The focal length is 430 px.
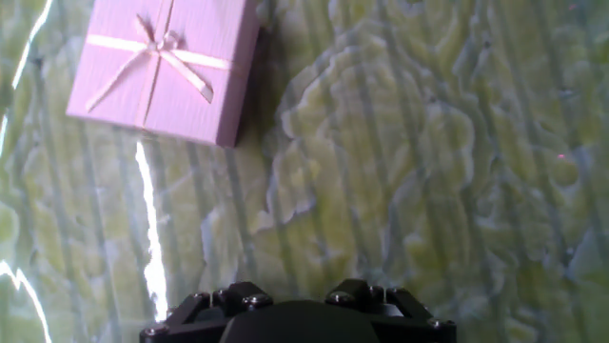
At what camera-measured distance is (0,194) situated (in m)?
0.258
